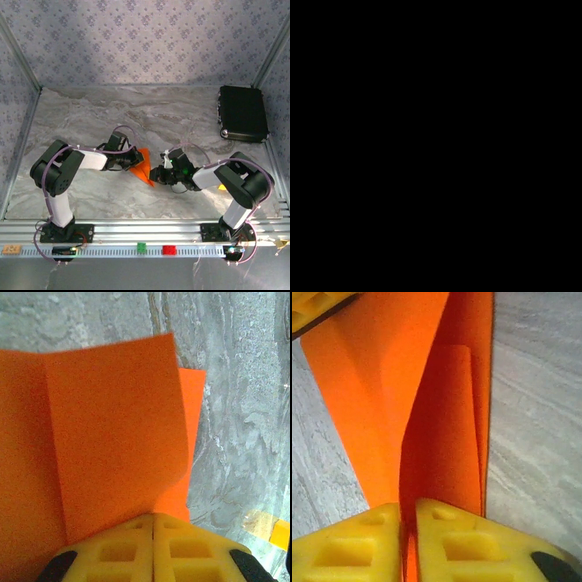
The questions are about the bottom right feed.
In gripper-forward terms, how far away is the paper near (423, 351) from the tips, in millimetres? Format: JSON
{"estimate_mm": 19}
